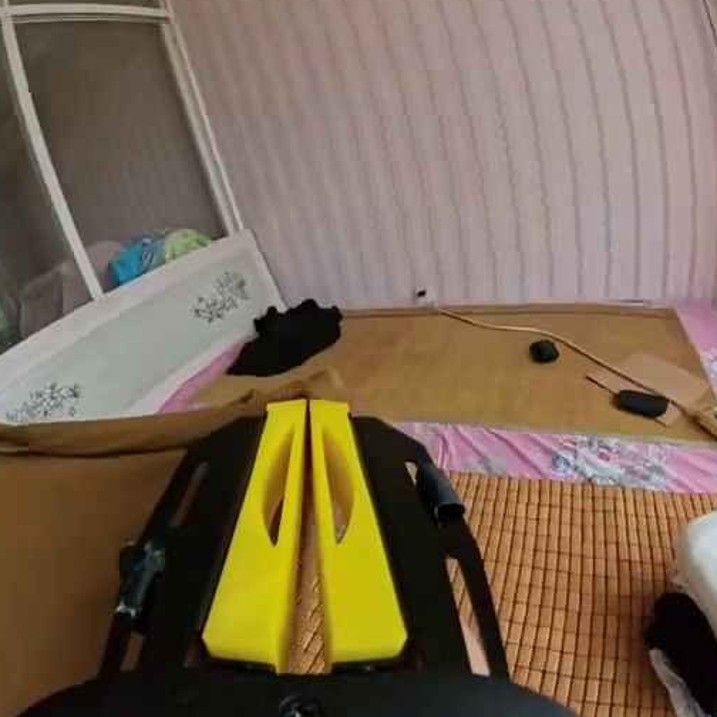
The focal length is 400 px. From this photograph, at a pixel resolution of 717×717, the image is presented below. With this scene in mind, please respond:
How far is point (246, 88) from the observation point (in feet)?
5.402

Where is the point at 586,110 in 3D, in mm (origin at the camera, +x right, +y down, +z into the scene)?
(879, -943, 1235)

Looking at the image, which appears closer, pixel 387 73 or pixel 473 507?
pixel 473 507

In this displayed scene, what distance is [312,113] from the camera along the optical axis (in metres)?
1.625

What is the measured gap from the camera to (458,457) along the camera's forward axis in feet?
3.088

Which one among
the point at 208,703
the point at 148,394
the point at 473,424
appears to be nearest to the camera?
the point at 208,703

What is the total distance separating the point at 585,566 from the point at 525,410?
0.498m

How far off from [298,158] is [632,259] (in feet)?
4.959

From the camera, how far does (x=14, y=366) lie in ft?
3.073

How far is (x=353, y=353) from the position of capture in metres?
1.577

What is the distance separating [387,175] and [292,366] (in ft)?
3.018

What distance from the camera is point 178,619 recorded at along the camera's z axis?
0.053m

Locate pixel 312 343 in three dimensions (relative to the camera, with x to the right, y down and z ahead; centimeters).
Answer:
(-19.3, -6.5, 166.4)

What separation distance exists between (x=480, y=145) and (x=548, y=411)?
1.076 meters

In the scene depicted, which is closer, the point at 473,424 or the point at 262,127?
the point at 473,424

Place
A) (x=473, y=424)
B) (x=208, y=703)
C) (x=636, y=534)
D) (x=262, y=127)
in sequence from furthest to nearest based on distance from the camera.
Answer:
(x=262, y=127)
(x=473, y=424)
(x=636, y=534)
(x=208, y=703)

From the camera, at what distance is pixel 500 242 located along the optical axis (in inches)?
63.28

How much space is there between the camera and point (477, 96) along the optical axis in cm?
136.8

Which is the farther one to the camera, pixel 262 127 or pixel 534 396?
pixel 262 127

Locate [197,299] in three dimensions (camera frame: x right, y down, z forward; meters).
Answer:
(-0.682, -0.264, 1.605)

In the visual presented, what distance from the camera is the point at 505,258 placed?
1.627 meters

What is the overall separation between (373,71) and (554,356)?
51.92 inches

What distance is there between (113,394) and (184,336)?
398mm
